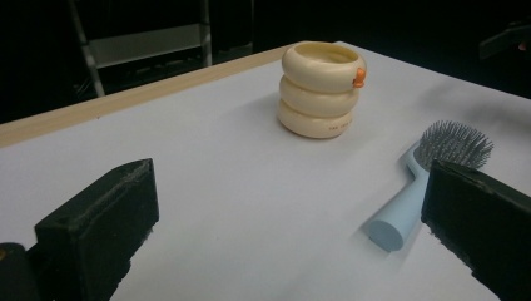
(1) What are the coordinates, in inches, of the handle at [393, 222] in a camera-centered frame with axes x right, y down, z forward?
Solution: (4.2, 2.3, 8.8)
